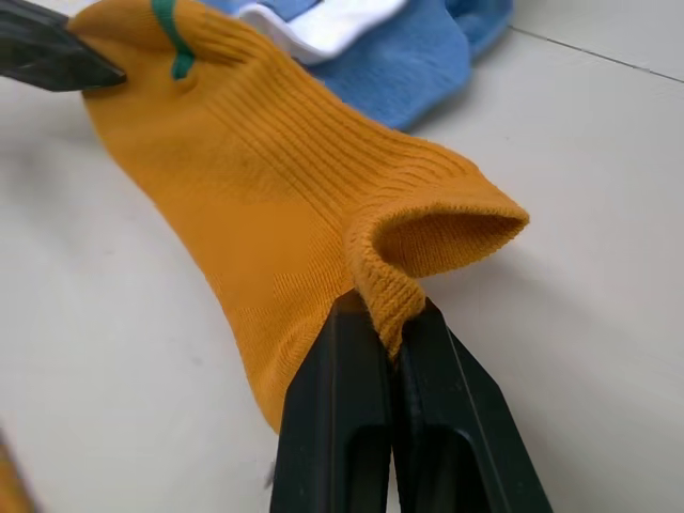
Query: How far does the surface at (581, 46) sit from the surface at (160, 191)? Use a full sentence.
Result: Between the surface at (160, 191) and the surface at (581, 46), the distance is 20.1 cm.
Query: How far does the surface at (654, 97) sit from the surface at (470, 182)? Use a full sentence.
Result: Between the surface at (470, 182) and the surface at (654, 97), the distance is 14.0 cm.
Query: How far does the surface at (80, 482) sit from the surface at (289, 158)? Use a full sentence.
Result: Between the surface at (289, 158) and the surface at (80, 482), the distance is 12.2 cm.
